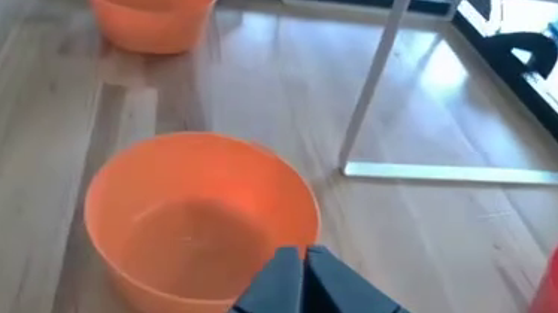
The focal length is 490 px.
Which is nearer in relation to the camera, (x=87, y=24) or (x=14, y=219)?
(x=14, y=219)

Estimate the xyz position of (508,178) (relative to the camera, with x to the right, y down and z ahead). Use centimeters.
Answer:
(18.1, 1.8, 39.1)

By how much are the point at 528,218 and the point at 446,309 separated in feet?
0.411

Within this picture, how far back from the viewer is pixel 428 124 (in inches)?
17.13

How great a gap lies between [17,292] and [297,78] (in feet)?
0.983

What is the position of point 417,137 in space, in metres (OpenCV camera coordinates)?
(0.116, -0.015, 0.416)

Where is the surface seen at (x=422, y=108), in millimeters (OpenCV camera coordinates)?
(132, -44, 457)

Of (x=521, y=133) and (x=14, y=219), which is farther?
(x=521, y=133)

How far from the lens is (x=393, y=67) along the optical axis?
1.665ft

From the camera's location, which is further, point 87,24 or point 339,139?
point 87,24

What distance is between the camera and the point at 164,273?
0.259 metres

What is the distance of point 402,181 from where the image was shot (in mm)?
367

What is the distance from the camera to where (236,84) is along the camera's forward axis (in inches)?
16.88

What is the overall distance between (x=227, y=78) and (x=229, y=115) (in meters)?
0.057

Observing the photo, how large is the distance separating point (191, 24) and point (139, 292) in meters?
0.276

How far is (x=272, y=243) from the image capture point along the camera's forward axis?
0.283 meters

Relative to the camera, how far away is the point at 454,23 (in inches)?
24.91

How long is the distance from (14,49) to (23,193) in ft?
0.579

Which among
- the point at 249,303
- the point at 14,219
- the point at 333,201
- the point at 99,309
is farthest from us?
the point at 333,201

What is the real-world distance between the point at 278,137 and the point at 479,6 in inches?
16.55

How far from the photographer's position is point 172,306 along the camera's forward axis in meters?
0.216

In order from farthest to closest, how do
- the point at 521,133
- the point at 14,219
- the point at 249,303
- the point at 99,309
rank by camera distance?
the point at 521,133 > the point at 14,219 > the point at 99,309 > the point at 249,303

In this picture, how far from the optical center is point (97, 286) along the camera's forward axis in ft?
0.813
